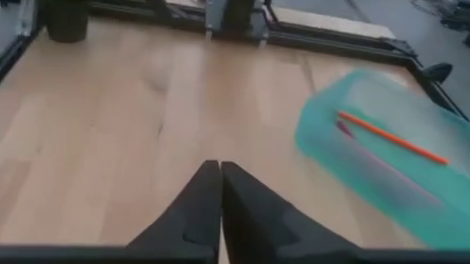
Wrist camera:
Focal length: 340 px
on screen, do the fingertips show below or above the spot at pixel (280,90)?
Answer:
The fingertips appear below the spot at pixel (280,90) in the photo.
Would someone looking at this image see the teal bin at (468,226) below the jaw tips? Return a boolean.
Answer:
True.
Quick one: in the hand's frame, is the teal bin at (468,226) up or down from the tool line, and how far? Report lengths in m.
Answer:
Move 0.163m down.
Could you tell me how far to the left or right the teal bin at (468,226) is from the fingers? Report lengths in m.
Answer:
Probably 0.280m to the right.
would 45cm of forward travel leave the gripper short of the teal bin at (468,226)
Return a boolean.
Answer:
False
